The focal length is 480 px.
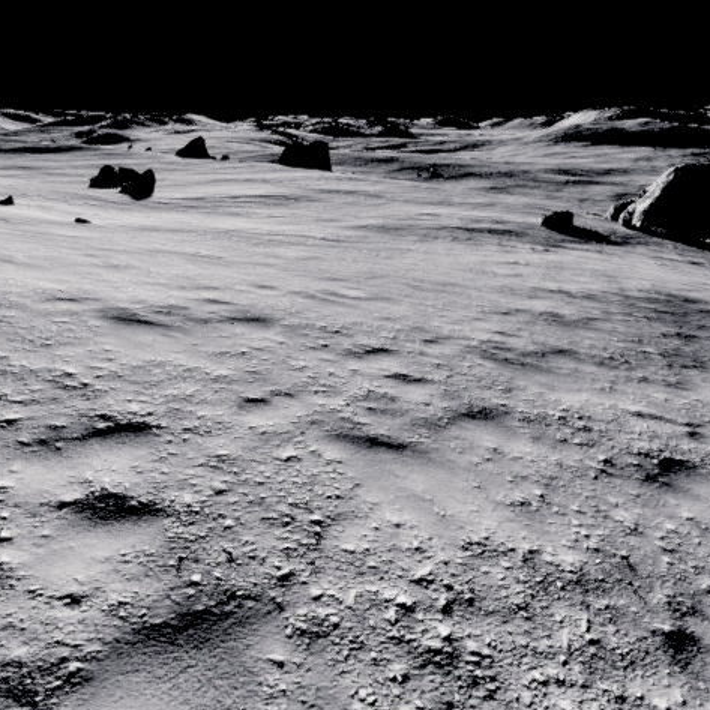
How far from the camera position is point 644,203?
37.1 meters

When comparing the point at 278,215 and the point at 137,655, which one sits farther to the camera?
the point at 278,215

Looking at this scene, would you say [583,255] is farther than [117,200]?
No

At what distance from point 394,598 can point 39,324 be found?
18.4ft

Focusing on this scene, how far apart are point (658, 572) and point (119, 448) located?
14.9 ft

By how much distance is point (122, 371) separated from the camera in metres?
5.41

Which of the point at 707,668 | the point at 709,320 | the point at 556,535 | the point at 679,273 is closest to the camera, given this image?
the point at 707,668

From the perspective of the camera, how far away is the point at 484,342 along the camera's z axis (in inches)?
358

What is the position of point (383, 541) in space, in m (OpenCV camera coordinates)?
(0.22, 1.38, 3.63)

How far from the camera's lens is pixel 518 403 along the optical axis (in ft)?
21.7

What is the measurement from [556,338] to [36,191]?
34.9 m

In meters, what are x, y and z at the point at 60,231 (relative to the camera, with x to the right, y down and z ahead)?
(-8.66, -3.67, 14.27)

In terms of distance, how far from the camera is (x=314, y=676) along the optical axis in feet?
8.52

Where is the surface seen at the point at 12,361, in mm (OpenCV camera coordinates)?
(-3605, 50, 5167)

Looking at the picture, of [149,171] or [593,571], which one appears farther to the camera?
[149,171]

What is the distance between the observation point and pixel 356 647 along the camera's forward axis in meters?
2.79

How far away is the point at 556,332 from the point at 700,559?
23.7 feet

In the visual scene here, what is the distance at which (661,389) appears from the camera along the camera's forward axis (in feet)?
26.9

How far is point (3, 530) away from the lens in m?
3.09

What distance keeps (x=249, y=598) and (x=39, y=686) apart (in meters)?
1.05

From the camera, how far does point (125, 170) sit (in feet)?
192

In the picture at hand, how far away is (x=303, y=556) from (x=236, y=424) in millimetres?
1801

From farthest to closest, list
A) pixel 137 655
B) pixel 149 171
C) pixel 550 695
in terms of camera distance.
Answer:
pixel 149 171, pixel 550 695, pixel 137 655
